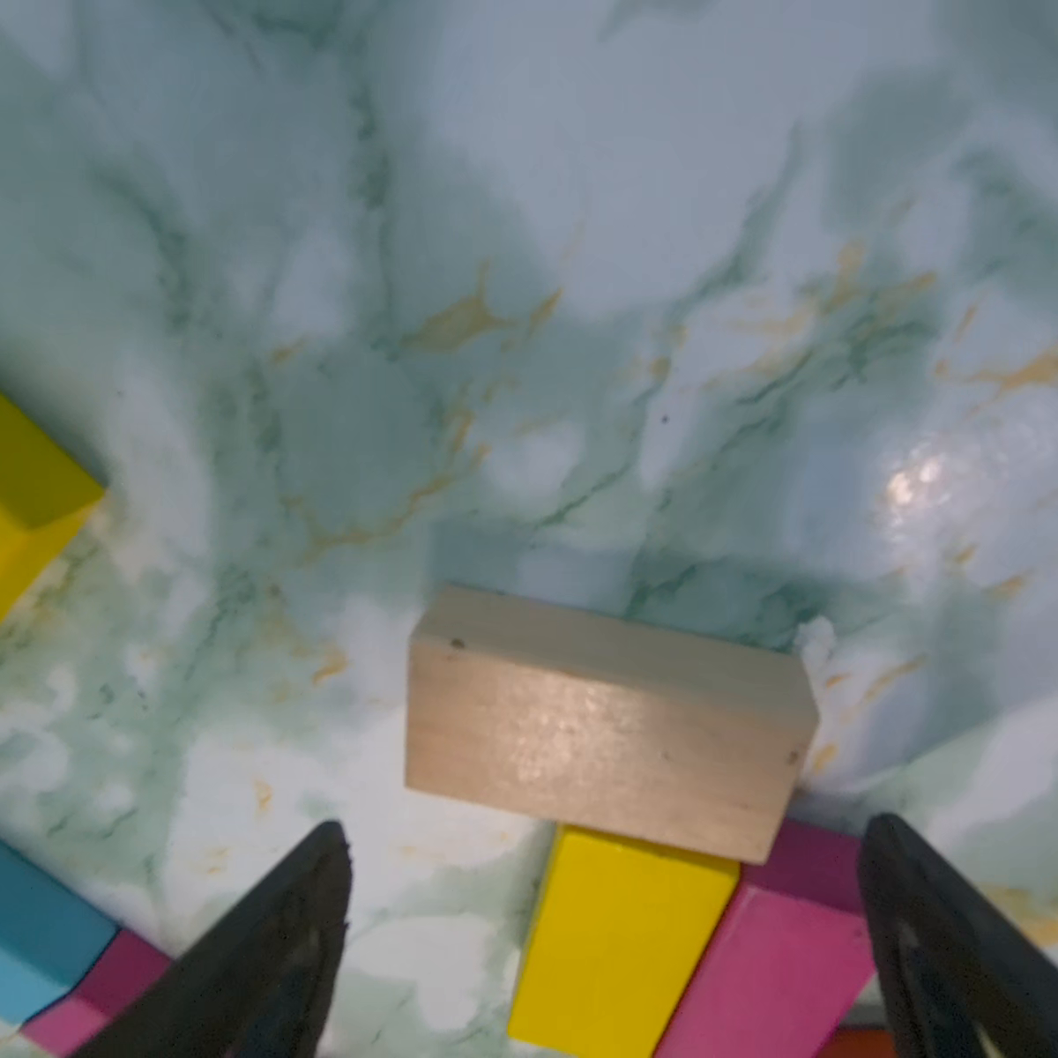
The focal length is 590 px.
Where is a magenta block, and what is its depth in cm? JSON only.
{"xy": [775, 960], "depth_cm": 10.3}
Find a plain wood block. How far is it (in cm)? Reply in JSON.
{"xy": [610, 723], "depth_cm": 8.8}
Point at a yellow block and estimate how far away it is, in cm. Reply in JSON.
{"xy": [626, 934], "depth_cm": 10.5}
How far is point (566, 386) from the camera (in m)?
0.083
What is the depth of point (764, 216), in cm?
7.3
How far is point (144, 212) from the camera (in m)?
0.079
